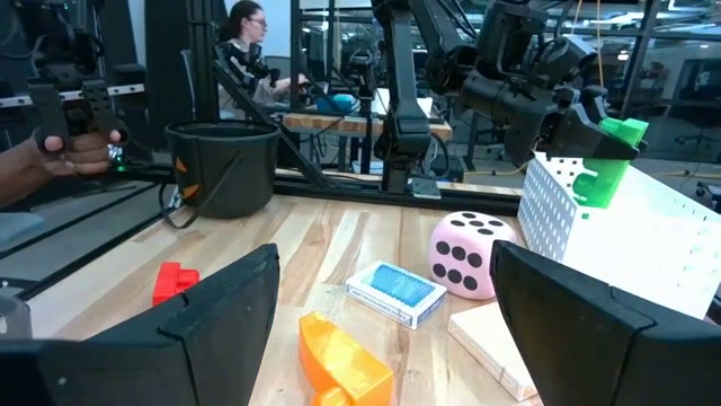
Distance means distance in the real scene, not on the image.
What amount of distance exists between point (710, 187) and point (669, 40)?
5.514ft

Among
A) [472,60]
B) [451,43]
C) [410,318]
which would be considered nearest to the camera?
[410,318]

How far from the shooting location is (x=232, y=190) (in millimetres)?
552

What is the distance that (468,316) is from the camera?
1.173 feet

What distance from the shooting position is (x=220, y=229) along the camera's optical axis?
1.816ft

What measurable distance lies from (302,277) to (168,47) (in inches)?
134.74

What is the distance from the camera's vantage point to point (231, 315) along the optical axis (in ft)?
0.242

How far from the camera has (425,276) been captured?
458 millimetres

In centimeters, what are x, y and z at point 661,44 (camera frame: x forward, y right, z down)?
(397.4, 331.7, -170.4)

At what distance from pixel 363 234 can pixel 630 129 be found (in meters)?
0.353

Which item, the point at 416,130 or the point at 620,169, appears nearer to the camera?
the point at 620,169

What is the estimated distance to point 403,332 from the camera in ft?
1.179

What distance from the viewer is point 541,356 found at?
84mm

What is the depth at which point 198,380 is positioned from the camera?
62 millimetres

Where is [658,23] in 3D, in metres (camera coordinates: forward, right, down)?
(3.926, 3.240, -1.913)

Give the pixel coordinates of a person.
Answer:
(245, 43)

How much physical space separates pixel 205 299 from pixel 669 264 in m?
0.444

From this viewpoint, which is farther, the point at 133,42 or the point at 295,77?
the point at 133,42
